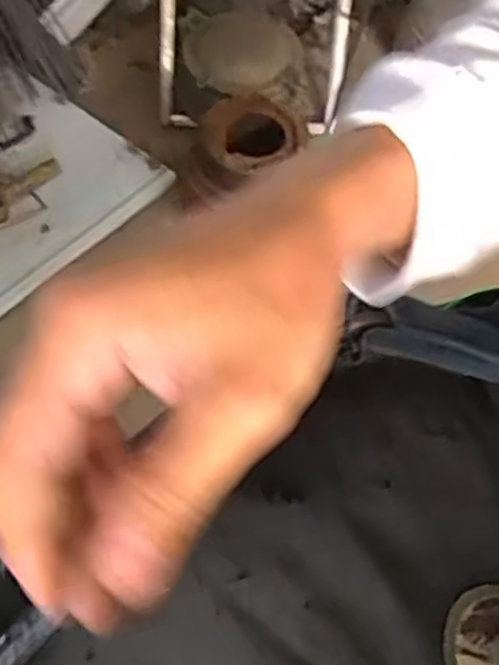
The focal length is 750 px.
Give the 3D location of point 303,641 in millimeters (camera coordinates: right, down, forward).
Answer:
(21, 127, 306)

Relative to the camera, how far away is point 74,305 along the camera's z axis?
19.5cm

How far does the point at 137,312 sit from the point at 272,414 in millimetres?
46

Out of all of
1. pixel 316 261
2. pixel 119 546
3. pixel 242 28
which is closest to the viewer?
pixel 119 546

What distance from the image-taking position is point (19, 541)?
198 mm

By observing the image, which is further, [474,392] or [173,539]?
[474,392]

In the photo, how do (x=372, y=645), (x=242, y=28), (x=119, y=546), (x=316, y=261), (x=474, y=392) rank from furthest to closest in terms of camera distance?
(x=242, y=28) > (x=474, y=392) > (x=372, y=645) > (x=316, y=261) > (x=119, y=546)

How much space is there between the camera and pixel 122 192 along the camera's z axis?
135.6 centimetres

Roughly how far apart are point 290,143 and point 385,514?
974 mm

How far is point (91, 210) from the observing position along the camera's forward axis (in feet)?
4.348

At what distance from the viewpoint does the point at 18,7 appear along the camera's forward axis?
4.705ft

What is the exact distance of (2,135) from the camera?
1373 mm

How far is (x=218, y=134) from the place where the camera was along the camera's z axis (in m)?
1.239

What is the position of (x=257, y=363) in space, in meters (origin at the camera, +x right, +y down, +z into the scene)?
(0.002, 0.008, 0.203)

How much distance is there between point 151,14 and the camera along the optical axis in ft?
5.614

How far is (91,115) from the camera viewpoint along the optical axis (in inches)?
56.35

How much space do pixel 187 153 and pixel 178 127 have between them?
10.6 centimetres

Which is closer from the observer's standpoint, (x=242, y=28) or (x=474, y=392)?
(x=474, y=392)

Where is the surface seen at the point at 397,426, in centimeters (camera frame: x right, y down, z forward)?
(6.7, 4.2, 33.9)

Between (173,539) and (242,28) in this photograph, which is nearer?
(173,539)

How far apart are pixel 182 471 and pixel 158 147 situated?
128.7 cm

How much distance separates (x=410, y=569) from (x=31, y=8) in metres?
1.453
